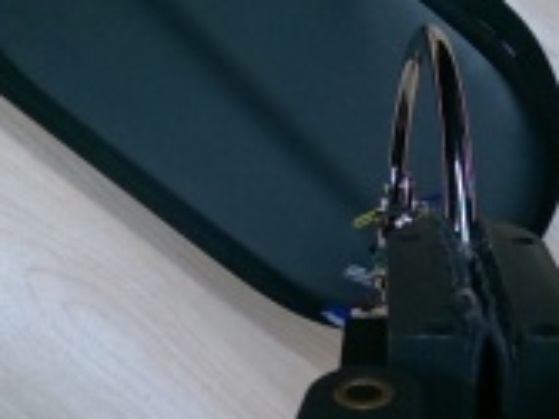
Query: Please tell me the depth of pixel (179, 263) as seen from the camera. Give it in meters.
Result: 0.324
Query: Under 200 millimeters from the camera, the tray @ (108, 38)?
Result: No.
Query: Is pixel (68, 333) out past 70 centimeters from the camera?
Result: No.
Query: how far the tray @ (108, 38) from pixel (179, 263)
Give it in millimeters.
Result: 102
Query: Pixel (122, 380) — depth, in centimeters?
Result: 32.1
